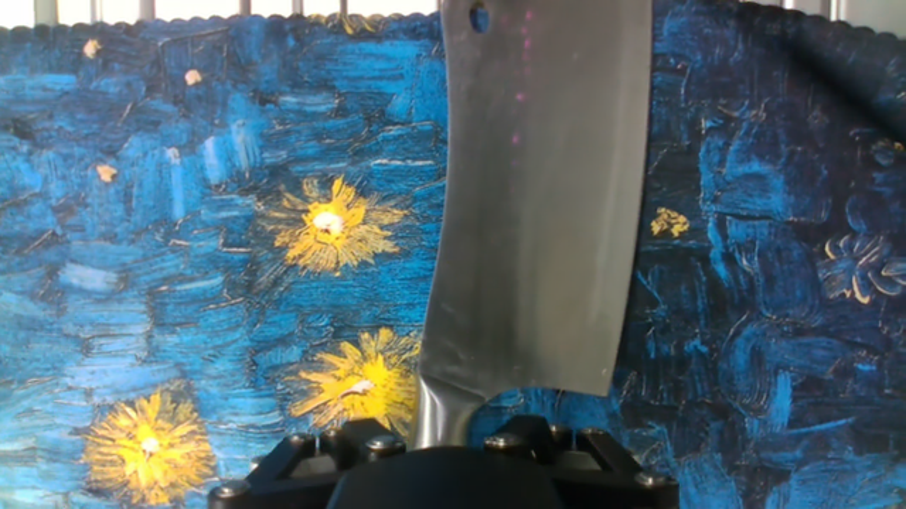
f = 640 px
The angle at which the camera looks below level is 86°.
